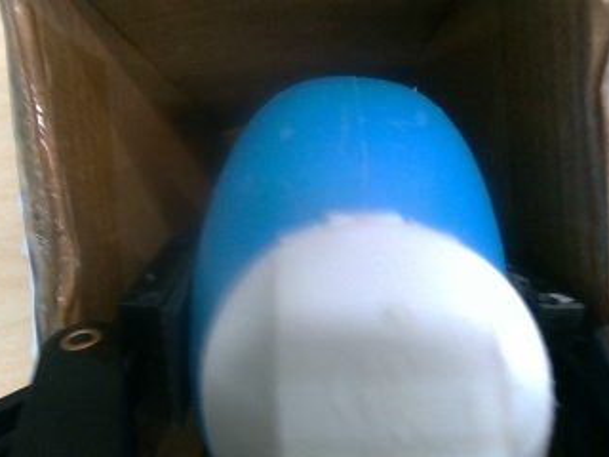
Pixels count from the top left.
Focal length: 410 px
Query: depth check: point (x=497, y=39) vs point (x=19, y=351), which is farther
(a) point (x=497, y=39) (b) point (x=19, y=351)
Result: b
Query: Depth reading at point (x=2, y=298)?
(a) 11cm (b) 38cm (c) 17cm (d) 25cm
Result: d
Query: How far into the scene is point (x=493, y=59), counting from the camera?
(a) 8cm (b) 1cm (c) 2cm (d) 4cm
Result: a
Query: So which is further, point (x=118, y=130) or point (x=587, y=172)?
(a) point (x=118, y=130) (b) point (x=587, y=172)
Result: a
